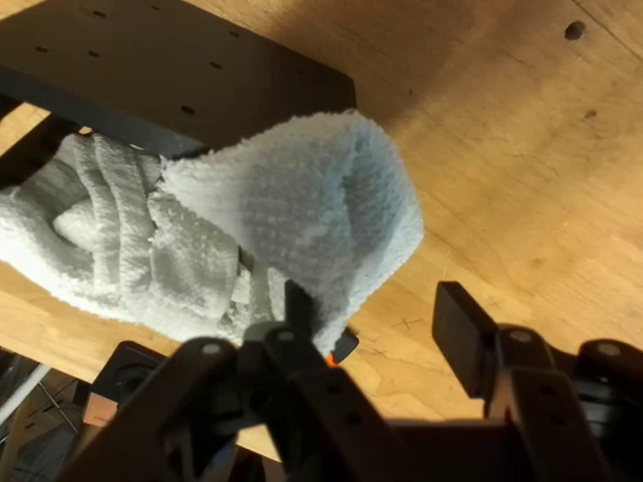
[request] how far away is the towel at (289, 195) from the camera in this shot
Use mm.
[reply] 135 millimetres.
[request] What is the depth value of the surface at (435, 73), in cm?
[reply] 27 centimetres.
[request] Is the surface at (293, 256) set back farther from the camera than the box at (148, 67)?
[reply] Nope.
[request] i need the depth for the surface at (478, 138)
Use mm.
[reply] 296 millimetres.
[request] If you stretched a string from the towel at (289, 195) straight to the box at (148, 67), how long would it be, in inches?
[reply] 3 inches.
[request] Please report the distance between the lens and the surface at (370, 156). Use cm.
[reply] 14 centimetres.
